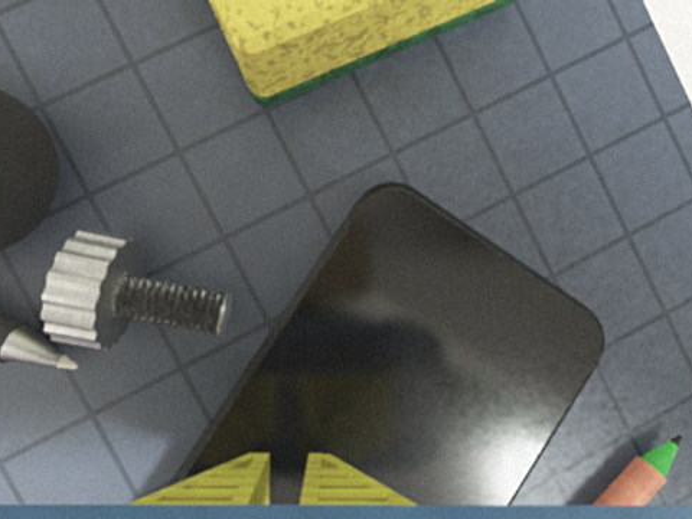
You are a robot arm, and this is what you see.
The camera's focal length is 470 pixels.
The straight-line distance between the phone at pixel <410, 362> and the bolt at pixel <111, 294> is 0.065 metres.
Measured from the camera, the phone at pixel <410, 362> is 0.110 metres away.
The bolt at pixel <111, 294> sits 0.096 metres from the camera.
